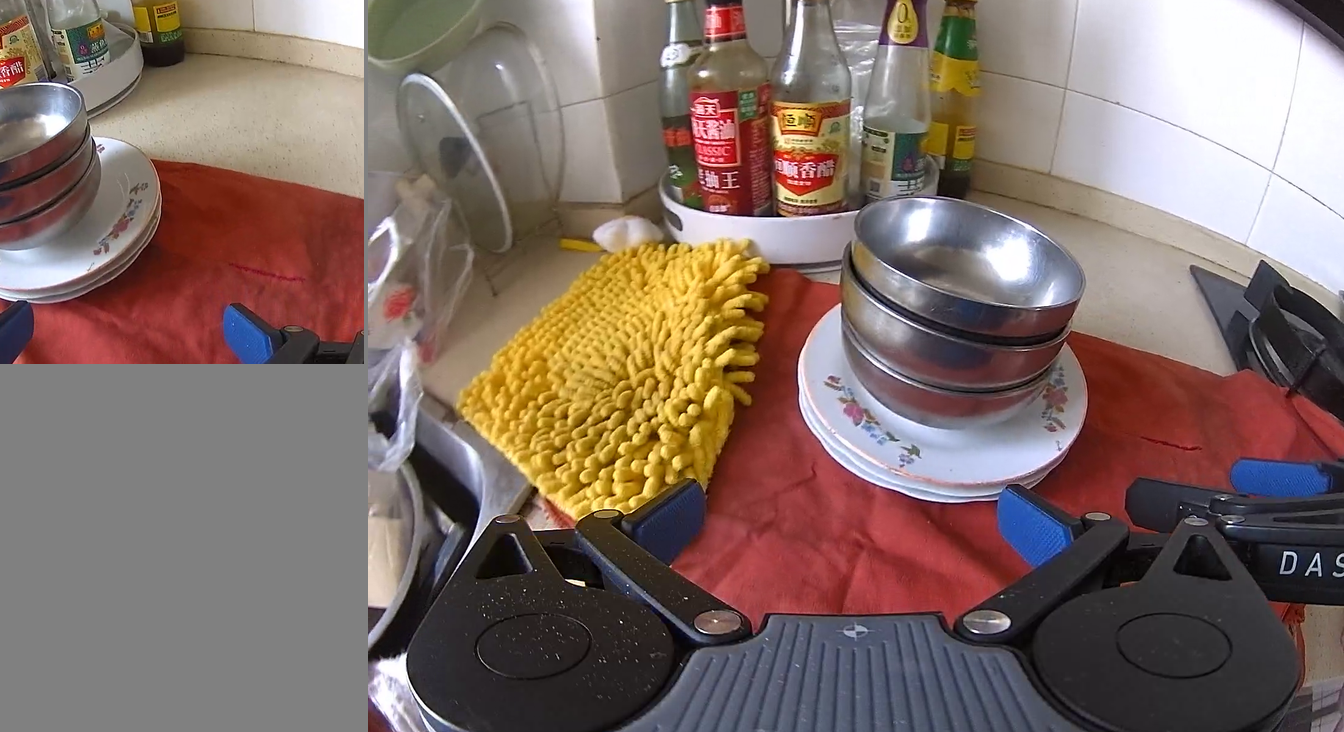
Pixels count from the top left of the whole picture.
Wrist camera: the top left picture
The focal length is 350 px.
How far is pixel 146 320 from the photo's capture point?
173 millimetres

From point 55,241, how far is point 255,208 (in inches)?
4.86

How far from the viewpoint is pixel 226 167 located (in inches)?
10.31

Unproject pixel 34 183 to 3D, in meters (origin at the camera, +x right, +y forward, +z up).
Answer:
(-0.064, 0.144, 0.000)

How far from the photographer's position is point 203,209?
22.5 centimetres

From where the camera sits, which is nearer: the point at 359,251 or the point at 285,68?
the point at 359,251

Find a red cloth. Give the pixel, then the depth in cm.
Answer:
[291, 266], 19.0 cm

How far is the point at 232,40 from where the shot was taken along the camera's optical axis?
0.397m

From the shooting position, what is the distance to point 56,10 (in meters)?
0.282

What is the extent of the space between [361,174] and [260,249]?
115 millimetres

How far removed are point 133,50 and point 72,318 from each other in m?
0.277

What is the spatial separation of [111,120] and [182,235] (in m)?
0.161

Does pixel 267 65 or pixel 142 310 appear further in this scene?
pixel 267 65

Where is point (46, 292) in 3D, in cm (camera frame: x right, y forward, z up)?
(-6.7, 16.0, -5.4)

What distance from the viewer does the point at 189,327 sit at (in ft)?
0.558

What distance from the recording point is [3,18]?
10.29 inches

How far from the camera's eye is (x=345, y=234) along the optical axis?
7.95 inches

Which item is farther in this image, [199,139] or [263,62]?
[263,62]
